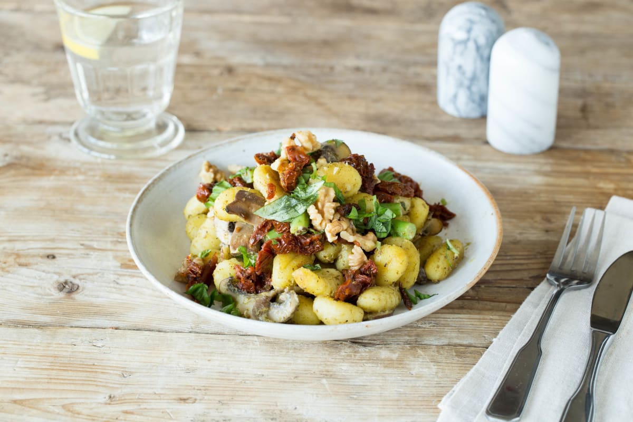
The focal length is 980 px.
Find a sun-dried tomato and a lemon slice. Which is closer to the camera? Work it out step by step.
Sun-dried tomato: pixel (297, 243), depth ≈ 54.8 cm
Lemon slice: pixel (93, 30), depth ≈ 72.4 cm
Compare the depths: 54.8 < 72.4
Closer to the camera: sun-dried tomato
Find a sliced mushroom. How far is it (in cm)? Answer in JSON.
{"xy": [262, 302], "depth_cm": 53.6}
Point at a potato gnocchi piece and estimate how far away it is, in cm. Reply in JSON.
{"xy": [410, 260], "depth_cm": 56.1}
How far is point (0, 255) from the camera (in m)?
0.634
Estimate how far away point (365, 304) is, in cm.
53.4
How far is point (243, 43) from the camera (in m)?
0.946
